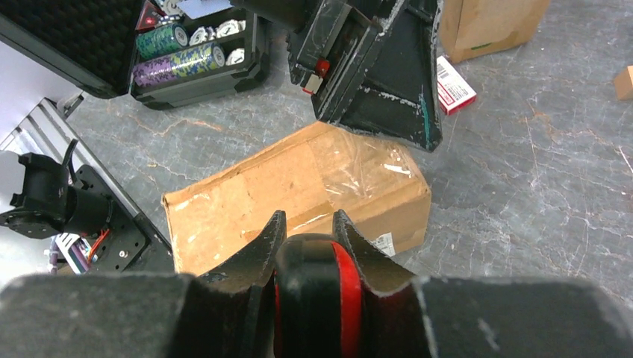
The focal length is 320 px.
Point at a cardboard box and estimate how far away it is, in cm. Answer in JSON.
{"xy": [331, 169], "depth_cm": 20.1}
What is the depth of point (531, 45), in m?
0.386
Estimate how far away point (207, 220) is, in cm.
21.2
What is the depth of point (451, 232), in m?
0.349
